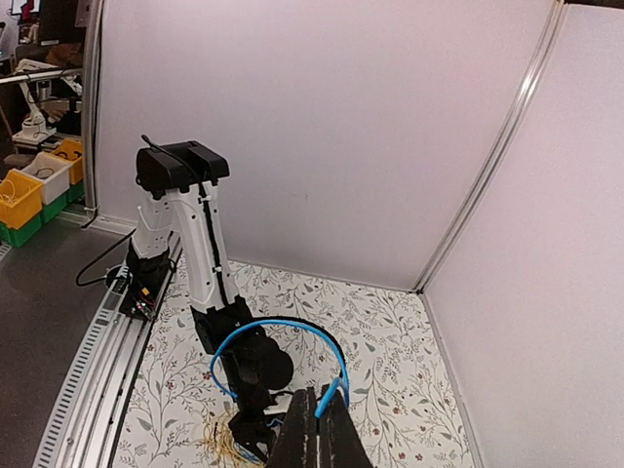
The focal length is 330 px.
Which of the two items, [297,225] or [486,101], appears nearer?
[486,101]

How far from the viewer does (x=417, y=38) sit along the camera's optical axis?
0.623m

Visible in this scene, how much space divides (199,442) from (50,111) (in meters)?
1.383

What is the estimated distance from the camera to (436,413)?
637 mm

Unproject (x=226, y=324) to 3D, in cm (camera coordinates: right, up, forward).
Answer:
(-12.3, -13.1, 45.3)

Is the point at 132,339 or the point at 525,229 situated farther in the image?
the point at 525,229

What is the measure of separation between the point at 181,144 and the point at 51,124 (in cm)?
120.3

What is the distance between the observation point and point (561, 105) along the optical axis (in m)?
0.563

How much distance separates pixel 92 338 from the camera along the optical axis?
0.545 metres

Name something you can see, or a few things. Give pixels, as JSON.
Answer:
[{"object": "blue cable", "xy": [278, 323]}]

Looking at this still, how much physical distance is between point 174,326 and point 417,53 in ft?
2.616

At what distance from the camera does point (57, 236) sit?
0.717m

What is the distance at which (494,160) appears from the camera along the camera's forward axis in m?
0.770

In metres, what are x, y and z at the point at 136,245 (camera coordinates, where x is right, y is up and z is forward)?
(-0.345, -0.026, 0.590)

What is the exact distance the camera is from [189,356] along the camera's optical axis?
603mm

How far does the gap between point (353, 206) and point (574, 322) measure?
0.594m

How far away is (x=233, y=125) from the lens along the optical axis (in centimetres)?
72.9

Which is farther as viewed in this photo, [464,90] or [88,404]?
[464,90]
